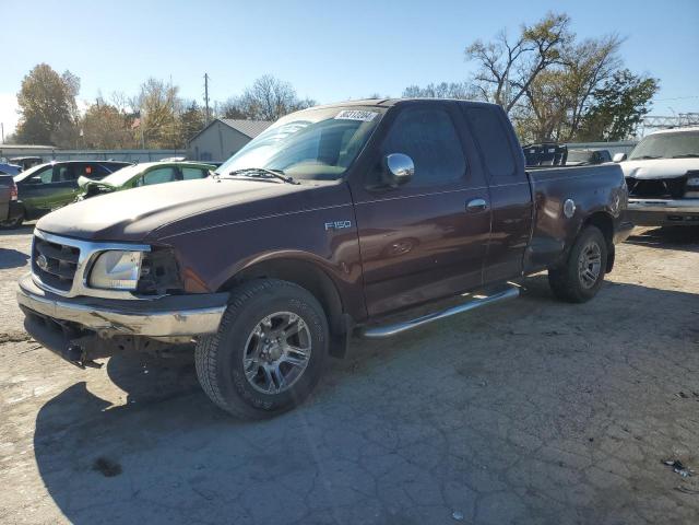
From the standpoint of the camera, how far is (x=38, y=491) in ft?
8.75

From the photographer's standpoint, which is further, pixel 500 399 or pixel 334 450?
pixel 500 399

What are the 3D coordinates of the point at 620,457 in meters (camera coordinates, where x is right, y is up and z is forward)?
(1.48, -1.06, 2.92)

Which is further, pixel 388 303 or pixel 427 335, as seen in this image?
pixel 427 335

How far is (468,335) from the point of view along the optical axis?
492 cm

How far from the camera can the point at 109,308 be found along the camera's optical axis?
112 inches

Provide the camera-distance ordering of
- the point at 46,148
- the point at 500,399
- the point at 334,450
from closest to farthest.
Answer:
the point at 334,450, the point at 500,399, the point at 46,148

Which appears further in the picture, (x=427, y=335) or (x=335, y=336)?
(x=427, y=335)

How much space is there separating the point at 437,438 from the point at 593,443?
88 centimetres

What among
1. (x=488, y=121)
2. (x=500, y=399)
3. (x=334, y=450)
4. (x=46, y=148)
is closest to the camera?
(x=334, y=450)

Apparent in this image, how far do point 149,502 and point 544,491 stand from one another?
1.92 metres

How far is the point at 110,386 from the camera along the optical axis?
3.92 metres

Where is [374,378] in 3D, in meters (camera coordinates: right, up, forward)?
(0.18, -0.86, 3.97)

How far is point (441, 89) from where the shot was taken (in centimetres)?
5934

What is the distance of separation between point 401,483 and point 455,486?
0.27 metres

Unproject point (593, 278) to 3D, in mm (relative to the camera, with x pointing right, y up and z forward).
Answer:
(2693, -175, 5910)

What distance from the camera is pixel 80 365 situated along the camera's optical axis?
3.06 metres

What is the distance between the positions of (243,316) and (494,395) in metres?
1.82

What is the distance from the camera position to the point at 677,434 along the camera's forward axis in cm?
317

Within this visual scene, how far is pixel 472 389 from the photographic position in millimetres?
3770

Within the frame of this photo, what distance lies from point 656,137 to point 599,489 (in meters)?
10.4

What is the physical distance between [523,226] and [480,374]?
1.53m

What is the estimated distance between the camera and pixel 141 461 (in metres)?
2.94
